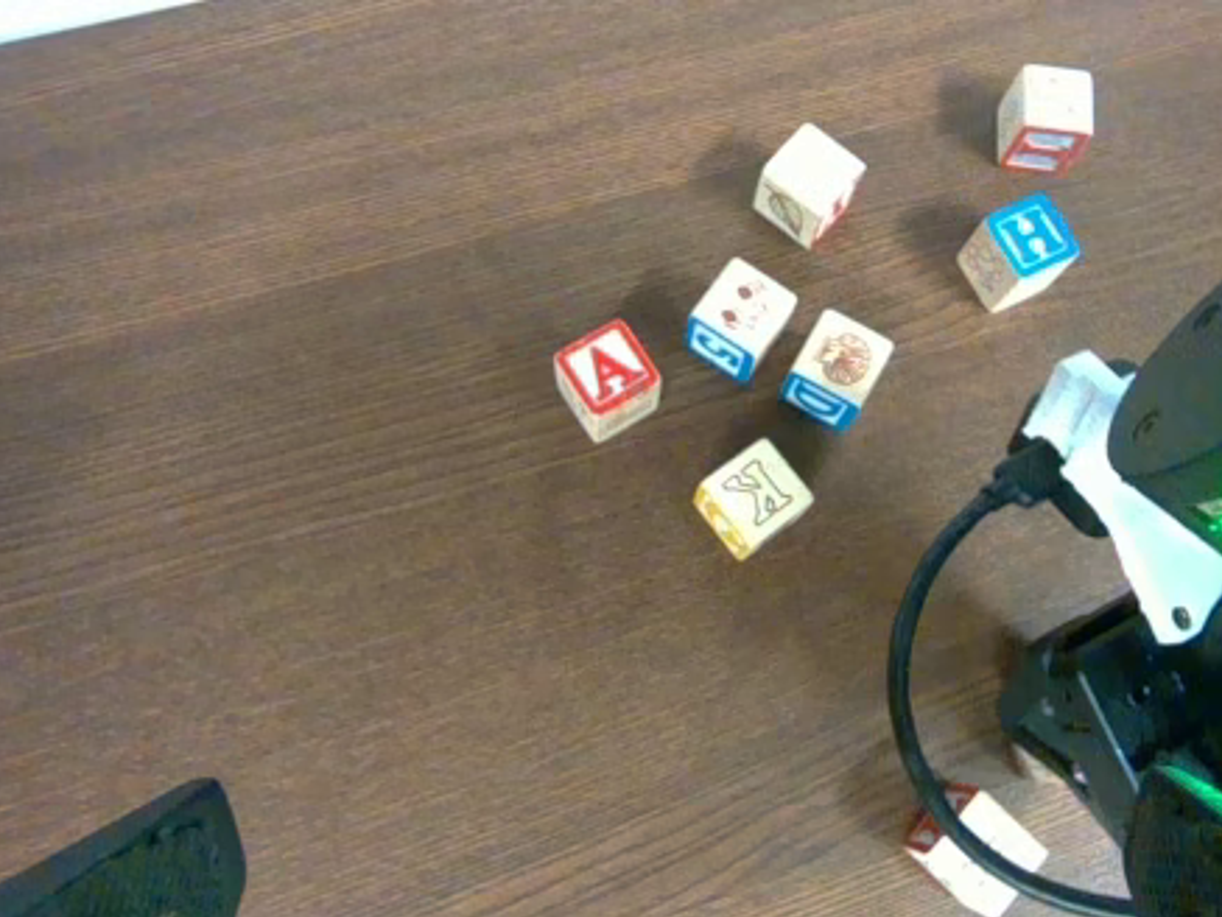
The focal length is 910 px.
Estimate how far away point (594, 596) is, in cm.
34.7
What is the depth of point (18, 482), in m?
0.341
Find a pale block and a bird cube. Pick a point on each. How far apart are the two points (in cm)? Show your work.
Pale block: pixel (753, 499), depth ≈ 32.9 cm
Bird cube: pixel (815, 169), depth ≈ 36.8 cm
Gap in the image plane ≈ 13.7 cm
Depth gap = 36.8 − 32.9 = 3.9 cm
Total distance = √(gap in the image plane² + depth gap²) = √(13.7² + 3.9²) = 14.2 cm
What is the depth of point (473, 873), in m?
0.317
